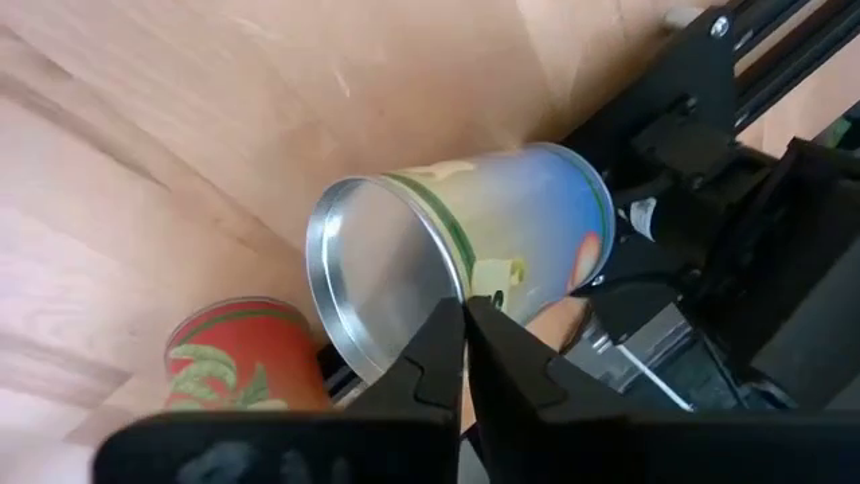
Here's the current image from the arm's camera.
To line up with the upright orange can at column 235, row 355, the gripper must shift left.
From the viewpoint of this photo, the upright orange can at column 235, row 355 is 17.4 cm away.
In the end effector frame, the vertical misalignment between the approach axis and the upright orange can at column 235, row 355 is 4.9 cm down.
